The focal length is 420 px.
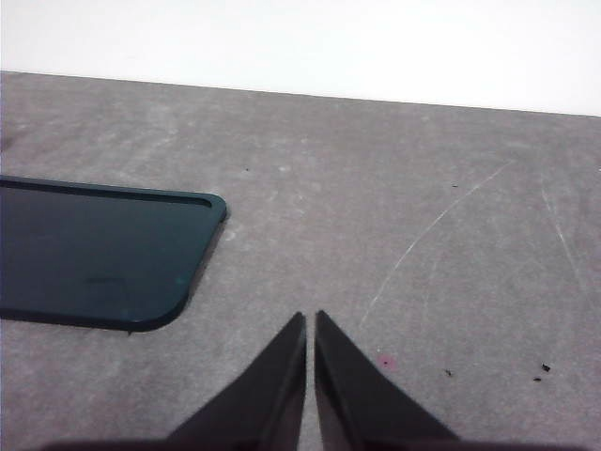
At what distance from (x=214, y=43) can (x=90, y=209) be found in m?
0.395

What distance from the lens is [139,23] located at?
651 millimetres

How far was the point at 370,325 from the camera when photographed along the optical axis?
28.0cm

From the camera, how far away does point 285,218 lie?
384 mm

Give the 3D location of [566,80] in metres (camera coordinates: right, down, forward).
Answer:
(0.398, -0.222, 0.654)

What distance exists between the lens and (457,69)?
65.7cm

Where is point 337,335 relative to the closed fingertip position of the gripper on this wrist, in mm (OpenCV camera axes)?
(6, -2, -19)

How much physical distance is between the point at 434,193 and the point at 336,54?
12.86 inches

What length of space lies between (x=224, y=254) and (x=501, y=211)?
10.66 inches

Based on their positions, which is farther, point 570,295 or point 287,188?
point 287,188

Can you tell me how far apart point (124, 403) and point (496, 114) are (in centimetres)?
65.3

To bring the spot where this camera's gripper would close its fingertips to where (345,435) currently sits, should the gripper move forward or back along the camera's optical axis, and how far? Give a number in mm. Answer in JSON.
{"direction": "back", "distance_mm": 46}

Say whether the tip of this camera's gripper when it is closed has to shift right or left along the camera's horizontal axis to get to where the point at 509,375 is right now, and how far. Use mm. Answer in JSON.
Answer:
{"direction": "right", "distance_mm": 119}

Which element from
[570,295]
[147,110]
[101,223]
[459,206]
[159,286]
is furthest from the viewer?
[147,110]

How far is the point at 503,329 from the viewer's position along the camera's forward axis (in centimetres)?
28.4

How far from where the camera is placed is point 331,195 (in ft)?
1.393

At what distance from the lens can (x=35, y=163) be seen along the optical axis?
44.3cm

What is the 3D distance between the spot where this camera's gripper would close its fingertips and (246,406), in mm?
49

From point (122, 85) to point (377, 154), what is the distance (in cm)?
43.6

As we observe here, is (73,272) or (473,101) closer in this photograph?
(73,272)

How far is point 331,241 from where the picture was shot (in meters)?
0.357

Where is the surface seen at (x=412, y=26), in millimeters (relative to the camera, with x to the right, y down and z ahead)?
(155, -292, 629)

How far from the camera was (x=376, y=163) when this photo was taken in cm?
49.3

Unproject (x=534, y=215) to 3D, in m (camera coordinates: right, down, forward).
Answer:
(0.220, -0.008, 0.413)

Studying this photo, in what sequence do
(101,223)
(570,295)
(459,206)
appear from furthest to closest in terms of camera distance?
(459,206), (101,223), (570,295)

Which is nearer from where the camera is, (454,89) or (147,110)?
(147,110)

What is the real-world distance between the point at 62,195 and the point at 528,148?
0.543 meters
